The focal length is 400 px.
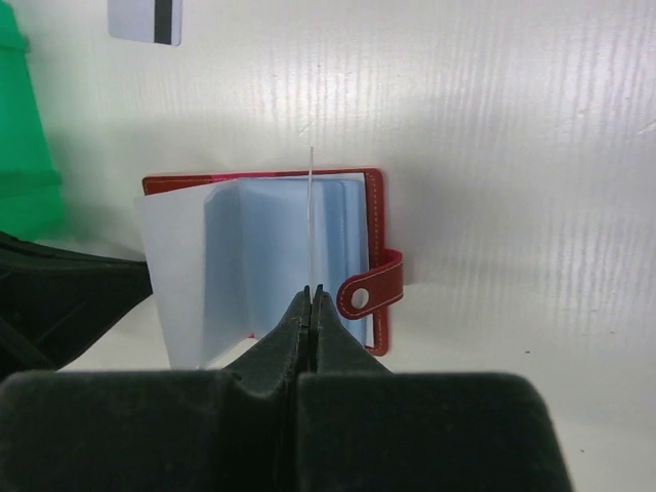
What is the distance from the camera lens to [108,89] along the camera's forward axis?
9.97 inches

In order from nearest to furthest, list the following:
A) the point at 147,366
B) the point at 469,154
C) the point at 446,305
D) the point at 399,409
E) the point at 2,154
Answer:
1. the point at 399,409
2. the point at 469,154
3. the point at 446,305
4. the point at 2,154
5. the point at 147,366

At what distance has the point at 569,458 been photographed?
20.3 centimetres

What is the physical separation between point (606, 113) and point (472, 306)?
0.335ft

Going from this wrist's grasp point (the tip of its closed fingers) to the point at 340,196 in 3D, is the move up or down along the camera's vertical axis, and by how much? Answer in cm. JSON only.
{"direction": "up", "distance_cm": 4.5}

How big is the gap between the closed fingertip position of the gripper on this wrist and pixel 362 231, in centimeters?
6.4

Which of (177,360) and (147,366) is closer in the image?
(177,360)

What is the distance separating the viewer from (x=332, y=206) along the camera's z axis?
7.91 inches

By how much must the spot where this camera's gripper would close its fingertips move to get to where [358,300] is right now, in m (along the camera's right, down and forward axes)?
(0.019, 0.005, 0.040)

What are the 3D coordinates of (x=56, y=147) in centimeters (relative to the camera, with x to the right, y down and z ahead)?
(-19.6, -7.2, 28.4)

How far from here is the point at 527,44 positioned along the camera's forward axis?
0.164 m

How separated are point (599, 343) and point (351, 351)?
0.154m

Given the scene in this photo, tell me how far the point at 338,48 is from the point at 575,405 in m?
0.209

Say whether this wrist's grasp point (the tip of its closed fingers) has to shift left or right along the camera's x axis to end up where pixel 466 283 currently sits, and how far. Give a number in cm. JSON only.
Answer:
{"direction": "right", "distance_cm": 7.4}

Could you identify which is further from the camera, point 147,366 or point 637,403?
point 147,366

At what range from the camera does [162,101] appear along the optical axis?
0.240m

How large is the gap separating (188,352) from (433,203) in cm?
14.5

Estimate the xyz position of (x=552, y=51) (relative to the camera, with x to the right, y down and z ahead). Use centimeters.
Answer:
(9.0, -8.0, 16.2)

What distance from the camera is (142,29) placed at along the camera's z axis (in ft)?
0.762

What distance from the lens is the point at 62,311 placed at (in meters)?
0.226

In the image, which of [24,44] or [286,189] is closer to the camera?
[286,189]

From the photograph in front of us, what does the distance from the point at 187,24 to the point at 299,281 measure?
0.155 meters

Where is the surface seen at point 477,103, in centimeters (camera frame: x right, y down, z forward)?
(6.5, -6.4, 17.7)

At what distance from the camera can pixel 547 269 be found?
18.4cm

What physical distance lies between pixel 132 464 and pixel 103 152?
0.288 metres

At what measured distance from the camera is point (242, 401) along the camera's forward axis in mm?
41

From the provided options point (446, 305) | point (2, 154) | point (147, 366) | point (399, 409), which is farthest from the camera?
point (147, 366)
